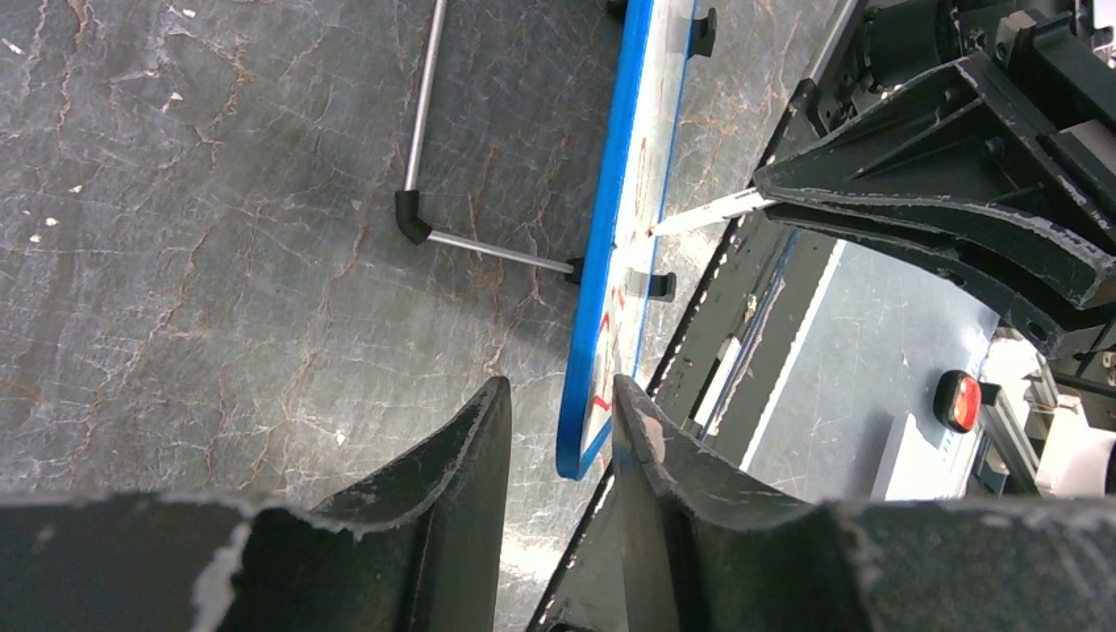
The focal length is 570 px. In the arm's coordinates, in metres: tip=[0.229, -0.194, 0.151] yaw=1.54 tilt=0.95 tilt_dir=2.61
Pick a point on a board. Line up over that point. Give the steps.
Board: at (606, 299)
Going straight down, the gripper lands at: (391, 336)
Offset right in the picture ~ -0.001 m
Offset up in the picture ~ 0.024 m
Picture right, in the arm's axes = (cos(yaw), sin(yaw)) = (cos(1.54), sin(1.54)) = (0.031, 1.000)
Picture up, in the arm's axes = (-sin(yaw), cos(yaw)) = (-1.000, 0.031)
Move = offset right * picture right + offset up * picture up = -0.001 * (0.031, 1.000) + 0.024 * (-1.000, 0.031) = (-0.024, 0.000) m
New position = tip + move = (0.229, -0.194) + (-0.024, 0.000) = (0.205, -0.194) m
Length of the move = sqrt((-0.024)**2 + 0.000**2) = 0.024 m
Lined up to begin with (within 0.02 m)? 0.024 >= 0.02, so no
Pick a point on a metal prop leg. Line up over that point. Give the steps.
Metal prop leg: at (416, 229)
Going straight down, the gripper lands at: (391, 336)
Offset right in the picture ~ 0.012 m
Offset up in the picture ~ 0.049 m
Picture right, in the arm's axes = (cos(yaw), sin(yaw)) = (cos(1.54), sin(1.54)) = (0.031, 1.000)
Picture up, in the arm's axes = (-sin(yaw), cos(yaw)) = (-1.000, 0.031)
Move = offset right * picture right + offset up * picture up = 0.012 * (0.031, 1.000) + 0.049 * (-1.000, 0.031) = (-0.049, 0.014) m
New position = tip + move = (0.229, -0.194) + (-0.049, 0.014) = (0.180, -0.180) m
Length of the move = sqrt((-0.049)**2 + 0.014**2) = 0.051 m
Lined up to begin with (within 0.02 m)? 0.051 >= 0.02, so no
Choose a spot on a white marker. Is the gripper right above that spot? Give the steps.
White marker: at (741, 203)
Going straight down, the gripper lands at: (391, 336)
Offset right in the picture ~ 0.119 m
Offset up in the picture ~ 0.059 m
Picture right, in the arm's axes = (cos(yaw), sin(yaw)) = (cos(1.54), sin(1.54)) = (0.031, 1.000)
Picture up, in the arm's axes = (-sin(yaw), cos(yaw)) = (-1.000, 0.031)
Move = offset right * picture right + offset up * picture up = 0.119 * (0.031, 1.000) + 0.059 * (-1.000, 0.031) = (-0.055, 0.121) m
New position = tip + move = (0.229, -0.194) + (-0.055, 0.121) = (0.174, -0.073) m
Length of the move = sqrt((-0.055)**2 + 0.121**2) = 0.133 m
Lined up (within 0.02 m)? 0.133 >= 0.02, so no
